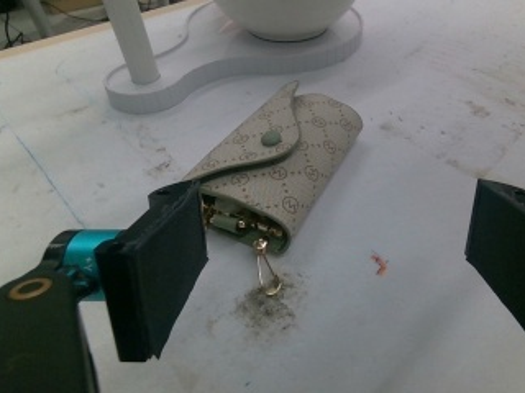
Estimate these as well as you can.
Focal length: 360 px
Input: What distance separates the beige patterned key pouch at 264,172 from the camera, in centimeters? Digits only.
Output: 17.3
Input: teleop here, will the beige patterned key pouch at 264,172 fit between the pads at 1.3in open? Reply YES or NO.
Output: NO
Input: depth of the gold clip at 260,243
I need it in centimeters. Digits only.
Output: 16.9
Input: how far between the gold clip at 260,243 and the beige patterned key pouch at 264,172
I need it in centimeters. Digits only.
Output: 3.4
